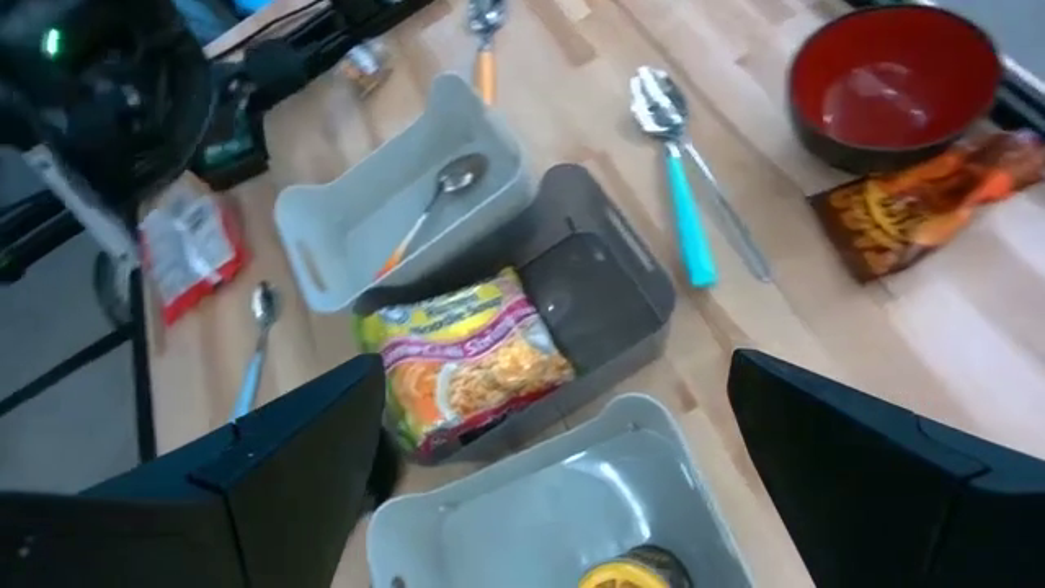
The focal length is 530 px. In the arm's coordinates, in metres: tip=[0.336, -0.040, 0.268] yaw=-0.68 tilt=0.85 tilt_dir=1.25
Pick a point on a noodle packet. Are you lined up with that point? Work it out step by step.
Noodle packet: pixel (466, 351)
Going straight down, the gripper lands at: (687, 475)
Gap right in the image ≈ -0.128 m
Gap up in the image ≈ 0.078 m
Image right, in the arm's axes = (cos(yaw), sin(yaw)) = (cos(-0.68), sin(-0.68)) = (0.778, -0.629)
Image up, in the arm's axes = (-sin(yaw), cos(yaw)) = (0.629, 0.778)
Move = gap right * image right + gap up * image up = -0.128 * (0.778, -0.629) + 0.078 * (0.629, 0.778) = (-0.051, 0.141) m
Goal = tip + move = (0.336, -0.040) + (-0.051, 0.141) = (0.285, 0.101) m
Distance to move = sqrt((-0.051)^2 + 0.141^2) = 0.150 m
Lined up (within 0.02 m)? 0.150 >= 0.02, so no
